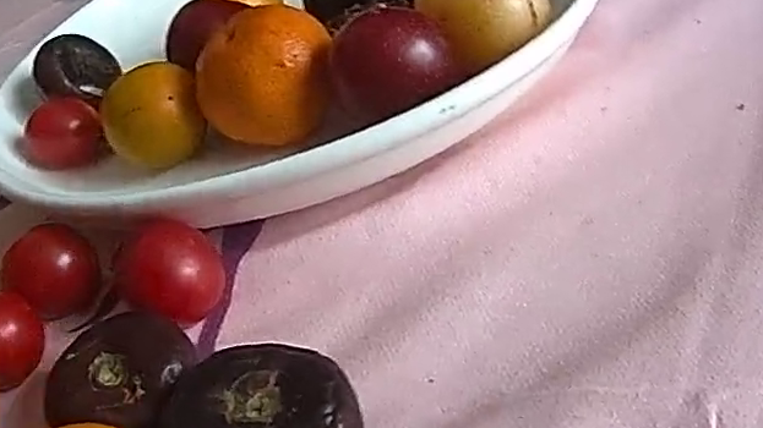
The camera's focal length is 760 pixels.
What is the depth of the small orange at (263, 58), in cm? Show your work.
True span ~ 4.5 cm
Opposite edges: (263, 6), (263, 146)
Apparent span = 146 - 6 = 140 px
Depth = focal length * true span / apparent span = 760 * 4.5 / 140 = 24.4 cm
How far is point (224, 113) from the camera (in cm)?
23.4
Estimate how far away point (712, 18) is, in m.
0.238
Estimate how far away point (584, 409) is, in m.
0.146
